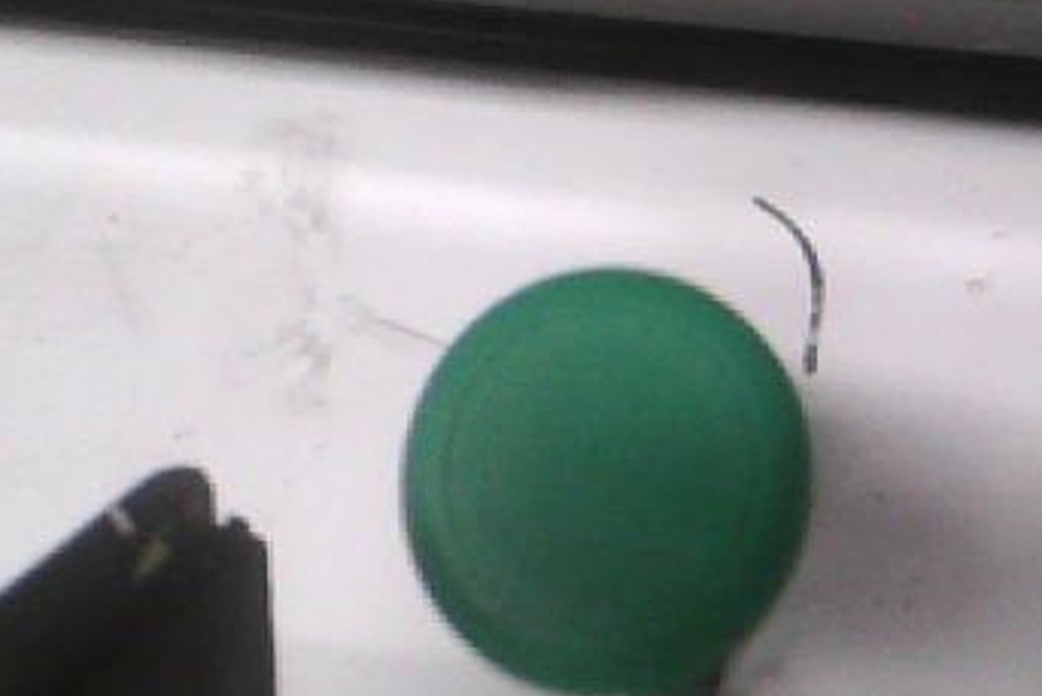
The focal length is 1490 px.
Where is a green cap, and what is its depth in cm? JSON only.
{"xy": [606, 484], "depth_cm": 13.7}
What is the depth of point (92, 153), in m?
0.226
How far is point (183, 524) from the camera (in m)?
0.102
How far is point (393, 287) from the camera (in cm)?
21.8
